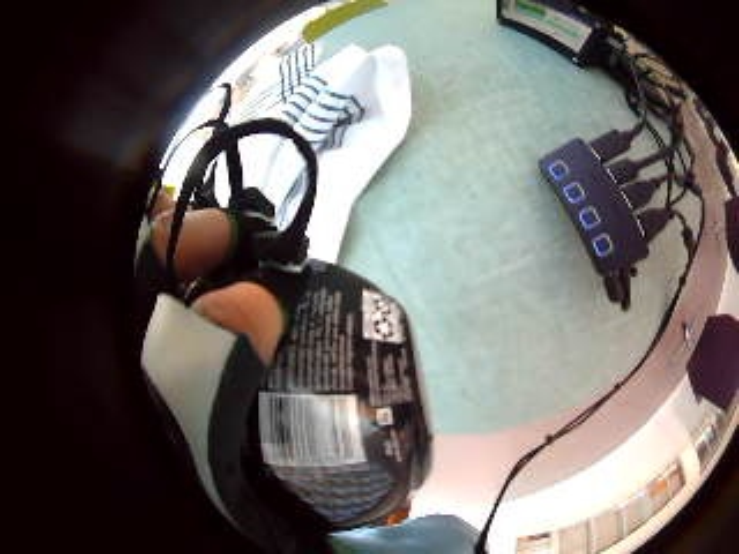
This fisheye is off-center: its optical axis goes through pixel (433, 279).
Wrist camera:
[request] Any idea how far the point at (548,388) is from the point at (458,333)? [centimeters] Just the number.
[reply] 12.0
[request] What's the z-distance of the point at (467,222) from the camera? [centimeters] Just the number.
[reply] 13.4
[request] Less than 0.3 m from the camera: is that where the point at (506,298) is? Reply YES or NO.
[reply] YES.
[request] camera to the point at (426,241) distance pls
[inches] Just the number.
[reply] 5.7
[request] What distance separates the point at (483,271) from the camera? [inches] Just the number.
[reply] 5.5
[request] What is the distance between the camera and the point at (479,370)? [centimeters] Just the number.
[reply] 16.3
